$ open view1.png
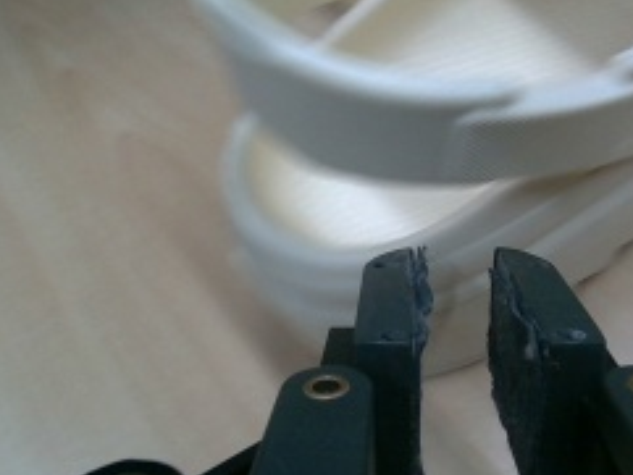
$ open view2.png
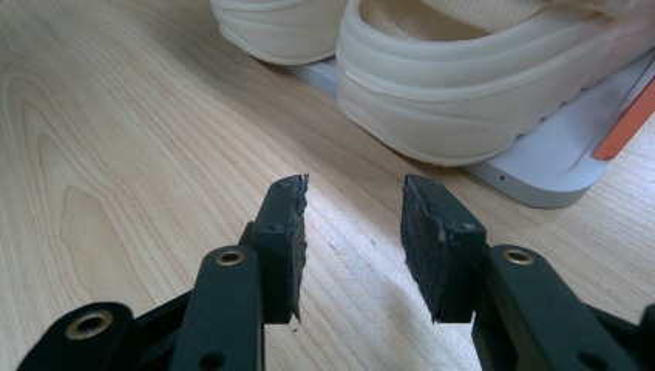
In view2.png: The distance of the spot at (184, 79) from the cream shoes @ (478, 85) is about 19.5cm.
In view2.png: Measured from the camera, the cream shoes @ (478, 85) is 11.1cm away.
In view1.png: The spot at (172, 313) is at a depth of 18.1cm.
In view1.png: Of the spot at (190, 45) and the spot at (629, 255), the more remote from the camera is the spot at (190, 45).
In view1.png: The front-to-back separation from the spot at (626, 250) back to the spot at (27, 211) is 6.9cm.
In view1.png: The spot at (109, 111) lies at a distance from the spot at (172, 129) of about 3.3cm.
